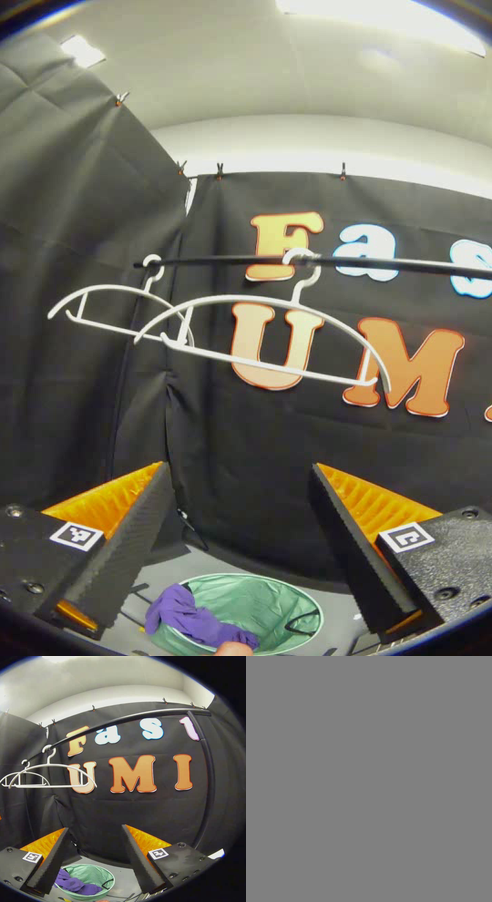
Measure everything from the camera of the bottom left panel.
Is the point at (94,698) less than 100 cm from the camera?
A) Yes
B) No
B
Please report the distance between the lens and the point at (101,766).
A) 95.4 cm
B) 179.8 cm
A
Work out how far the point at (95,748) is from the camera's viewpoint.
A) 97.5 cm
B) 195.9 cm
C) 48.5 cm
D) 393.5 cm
A
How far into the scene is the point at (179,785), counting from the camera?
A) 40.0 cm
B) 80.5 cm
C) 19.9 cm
B
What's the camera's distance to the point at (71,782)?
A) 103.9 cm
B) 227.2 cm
A
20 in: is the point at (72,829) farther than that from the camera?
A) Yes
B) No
A
